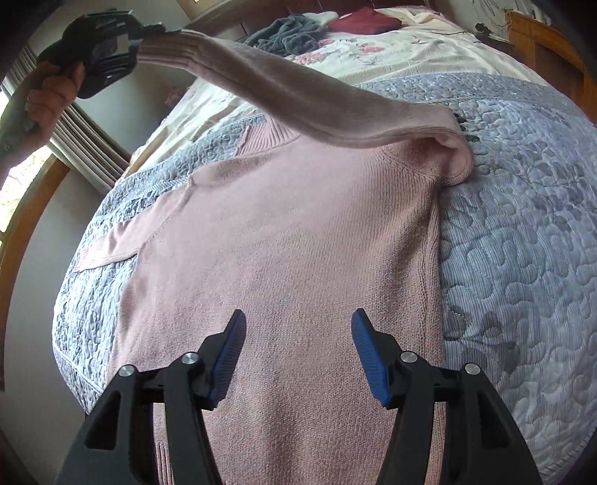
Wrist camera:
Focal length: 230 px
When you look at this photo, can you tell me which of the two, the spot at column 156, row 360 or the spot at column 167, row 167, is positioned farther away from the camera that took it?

The spot at column 167, row 167.

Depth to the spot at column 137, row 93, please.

Approx. 112.5 centimetres.

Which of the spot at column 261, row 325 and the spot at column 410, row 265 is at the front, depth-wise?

The spot at column 410, row 265.

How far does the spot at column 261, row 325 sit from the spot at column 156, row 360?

Approx. 15.2 centimetres.

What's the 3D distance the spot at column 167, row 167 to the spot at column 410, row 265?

Approx. 63.1 centimetres.

